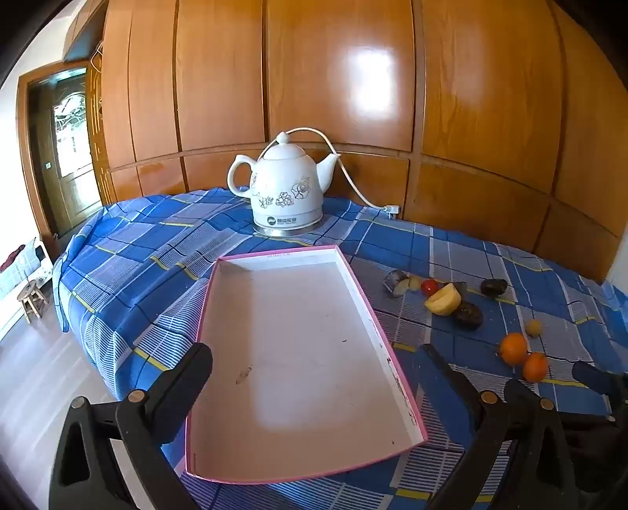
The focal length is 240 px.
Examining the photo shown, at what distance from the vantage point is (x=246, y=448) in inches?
6.30

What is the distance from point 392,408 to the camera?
0.189m

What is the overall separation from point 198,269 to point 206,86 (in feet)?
1.990

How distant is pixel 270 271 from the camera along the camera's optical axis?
36.3 cm

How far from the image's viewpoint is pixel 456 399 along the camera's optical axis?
63 mm

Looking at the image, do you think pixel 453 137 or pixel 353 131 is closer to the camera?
pixel 453 137

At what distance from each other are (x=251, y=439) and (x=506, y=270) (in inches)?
20.31

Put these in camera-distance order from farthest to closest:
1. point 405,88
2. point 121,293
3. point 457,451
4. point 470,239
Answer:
point 470,239, point 405,88, point 121,293, point 457,451

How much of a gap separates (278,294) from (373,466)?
239 mm

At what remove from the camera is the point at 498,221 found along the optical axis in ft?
1.486

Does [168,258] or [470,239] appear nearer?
[168,258]

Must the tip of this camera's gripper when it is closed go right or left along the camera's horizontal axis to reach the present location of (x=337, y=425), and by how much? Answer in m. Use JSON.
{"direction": "right", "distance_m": 0.022}

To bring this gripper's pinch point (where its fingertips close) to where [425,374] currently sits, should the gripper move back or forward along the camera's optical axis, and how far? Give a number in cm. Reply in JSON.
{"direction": "back", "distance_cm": 4.3}

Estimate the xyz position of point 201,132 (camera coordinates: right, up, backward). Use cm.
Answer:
(-36.0, 46.0, -62.8)

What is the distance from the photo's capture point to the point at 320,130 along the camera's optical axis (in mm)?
516

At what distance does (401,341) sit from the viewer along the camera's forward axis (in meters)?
0.259

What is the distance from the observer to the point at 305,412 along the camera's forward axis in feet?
0.627

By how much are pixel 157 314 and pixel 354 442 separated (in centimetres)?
29.5

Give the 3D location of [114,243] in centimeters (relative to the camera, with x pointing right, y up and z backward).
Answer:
(-54.6, 8.5, -49.8)

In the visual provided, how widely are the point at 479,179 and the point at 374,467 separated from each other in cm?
57.7

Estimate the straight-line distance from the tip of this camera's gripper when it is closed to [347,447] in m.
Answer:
0.119

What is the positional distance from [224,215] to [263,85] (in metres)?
0.371

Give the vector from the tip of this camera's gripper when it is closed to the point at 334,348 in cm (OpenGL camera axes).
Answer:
(2.4, -4.6, -12.0)

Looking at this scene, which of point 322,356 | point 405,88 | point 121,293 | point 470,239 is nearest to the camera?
point 322,356

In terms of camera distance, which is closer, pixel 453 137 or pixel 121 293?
pixel 121 293

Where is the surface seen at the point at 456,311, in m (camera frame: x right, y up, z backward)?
(0.190, -0.049, -0.275)

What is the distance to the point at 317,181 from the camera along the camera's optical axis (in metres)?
0.441
